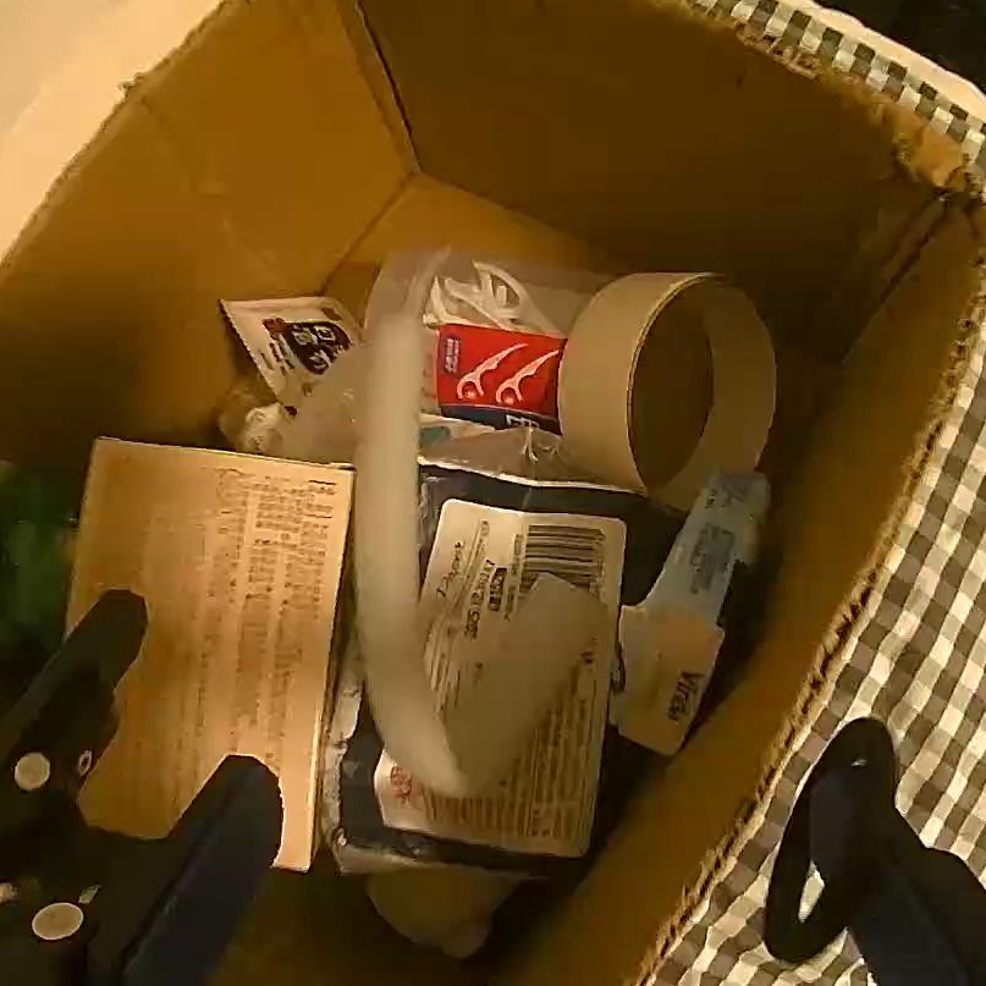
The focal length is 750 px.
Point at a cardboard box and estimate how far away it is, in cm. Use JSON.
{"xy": [396, 87], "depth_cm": 23.5}
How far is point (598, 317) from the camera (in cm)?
21.9
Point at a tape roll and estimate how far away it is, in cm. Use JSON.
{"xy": [667, 384], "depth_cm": 24.5}
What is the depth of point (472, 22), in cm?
18.4
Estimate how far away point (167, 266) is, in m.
0.207
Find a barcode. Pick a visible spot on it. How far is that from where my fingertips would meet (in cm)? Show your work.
Where the fingertips would meet: at (557, 761), depth ≈ 12.9 cm
Barcode: at (551, 550), depth ≈ 21.0 cm
Forward = object depth - fingertip depth = 21.0 - 12.9 = 8.1 cm
Right of the fingertips ≈ -0.1 cm
Down from the fingertips ≈ -3.8 cm
Straight-line distance = √(forward² + right² + down²) = √(8.1² + (-0.1)² + (-3.8)²) = 8.9 cm
